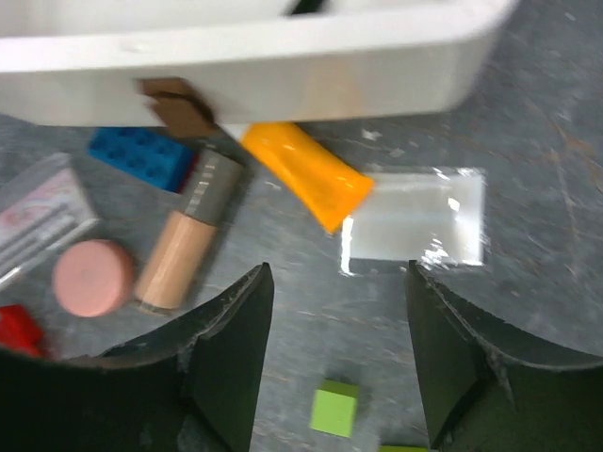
1. With a tolerance of 5 centimeters, is the gripper pointed at the orange tube?
no
2. How far should I advance the hand so its fingertips are level with the round pink disc?
7.7 centimeters
3. How far laterally do the gripper fingers have to travel to be aligned with the round pink disc?
left: 17.6 centimeters
